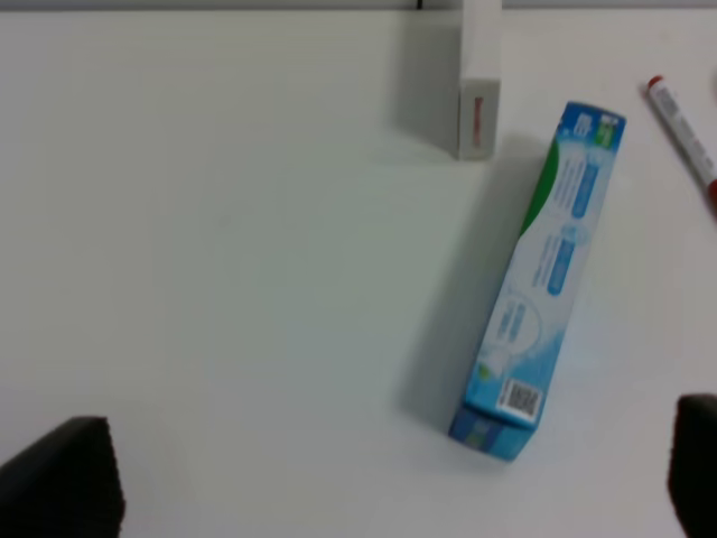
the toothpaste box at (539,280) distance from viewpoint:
39.2 centimeters
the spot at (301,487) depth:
37.5 centimeters
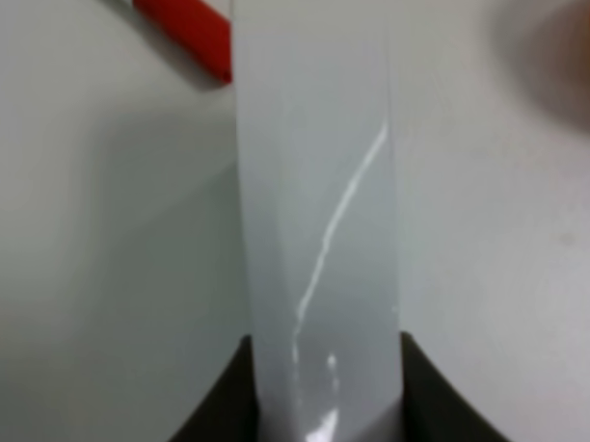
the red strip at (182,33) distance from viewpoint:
17.6 centimeters
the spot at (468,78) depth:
18.5 centimeters
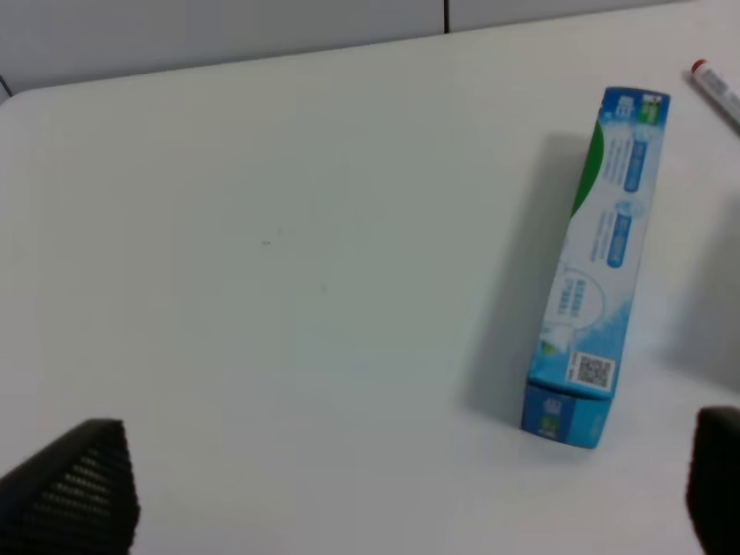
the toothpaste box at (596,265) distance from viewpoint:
37.9 centimeters
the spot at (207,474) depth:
38.1 centimeters
